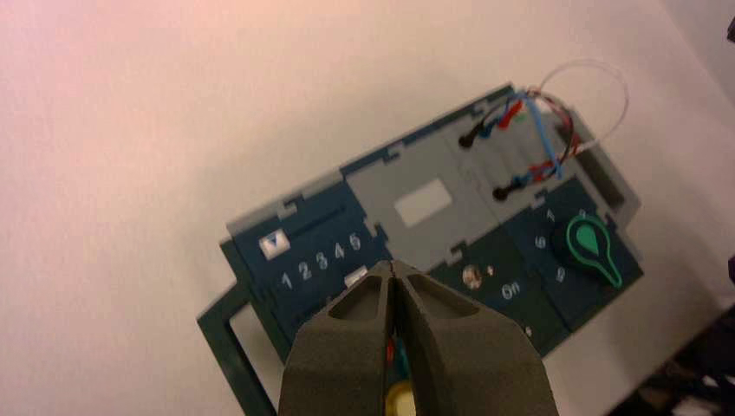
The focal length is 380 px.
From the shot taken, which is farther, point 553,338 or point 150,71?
point 150,71

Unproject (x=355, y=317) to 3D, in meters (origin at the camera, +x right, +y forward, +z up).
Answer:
(-0.003, 0.090, -0.026)

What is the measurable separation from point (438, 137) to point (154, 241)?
0.277 m

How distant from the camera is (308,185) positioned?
301mm

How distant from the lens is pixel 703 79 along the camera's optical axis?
54.6cm

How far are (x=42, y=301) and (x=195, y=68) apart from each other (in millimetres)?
264

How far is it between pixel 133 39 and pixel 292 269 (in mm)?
323

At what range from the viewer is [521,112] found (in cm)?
36.2

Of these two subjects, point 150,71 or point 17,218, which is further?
point 150,71

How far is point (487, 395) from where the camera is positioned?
0.227 ft

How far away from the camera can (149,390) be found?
31.3 cm

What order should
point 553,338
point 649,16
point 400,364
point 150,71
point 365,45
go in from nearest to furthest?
point 400,364, point 553,338, point 150,71, point 365,45, point 649,16

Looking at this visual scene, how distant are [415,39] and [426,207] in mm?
262

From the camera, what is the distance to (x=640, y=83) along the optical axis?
0.521 meters

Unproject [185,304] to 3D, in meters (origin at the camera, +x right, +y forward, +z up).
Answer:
(-0.163, 0.336, -0.084)

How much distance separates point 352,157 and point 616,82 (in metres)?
0.393

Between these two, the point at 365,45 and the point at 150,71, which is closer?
the point at 150,71

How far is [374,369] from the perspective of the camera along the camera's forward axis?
0.070 meters

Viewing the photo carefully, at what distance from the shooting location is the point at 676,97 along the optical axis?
1.724ft

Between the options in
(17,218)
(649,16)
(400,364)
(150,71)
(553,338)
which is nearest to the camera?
(400,364)

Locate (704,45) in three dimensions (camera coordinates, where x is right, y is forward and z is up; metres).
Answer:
(0.512, 0.566, 0.252)

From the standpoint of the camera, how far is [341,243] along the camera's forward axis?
0.963ft

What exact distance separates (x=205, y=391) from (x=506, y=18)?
0.564 meters
